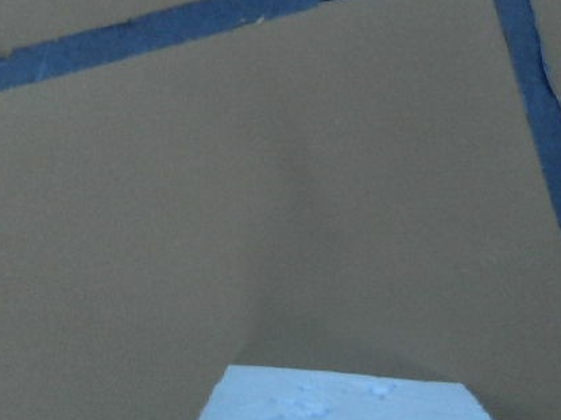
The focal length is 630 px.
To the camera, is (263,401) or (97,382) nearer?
(263,401)

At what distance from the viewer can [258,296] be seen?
0.17 metres

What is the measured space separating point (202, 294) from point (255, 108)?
52 millimetres

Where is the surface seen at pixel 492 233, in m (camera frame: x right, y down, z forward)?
(0.058, 0.006, 0.167)

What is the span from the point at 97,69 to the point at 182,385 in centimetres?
8.8

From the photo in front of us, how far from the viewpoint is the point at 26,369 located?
6.83 inches

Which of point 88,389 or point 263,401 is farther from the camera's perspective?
point 88,389

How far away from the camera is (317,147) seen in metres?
0.17

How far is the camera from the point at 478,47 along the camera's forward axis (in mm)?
167

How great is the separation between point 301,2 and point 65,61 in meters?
0.07

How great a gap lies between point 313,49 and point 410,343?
0.08m

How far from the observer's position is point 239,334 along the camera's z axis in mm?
170

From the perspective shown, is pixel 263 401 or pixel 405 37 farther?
pixel 405 37

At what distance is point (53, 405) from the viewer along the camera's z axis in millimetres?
173

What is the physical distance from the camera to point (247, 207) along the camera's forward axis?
0.17 m

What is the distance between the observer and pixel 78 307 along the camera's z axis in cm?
17.3

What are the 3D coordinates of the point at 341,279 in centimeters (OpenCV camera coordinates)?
(1.7, 1.9, 16.9)

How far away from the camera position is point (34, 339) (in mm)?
173

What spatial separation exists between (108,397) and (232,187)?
0.07m

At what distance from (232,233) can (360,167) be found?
1.53 inches

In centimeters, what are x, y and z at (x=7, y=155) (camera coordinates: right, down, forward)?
(-7.3, -1.5, 17.4)
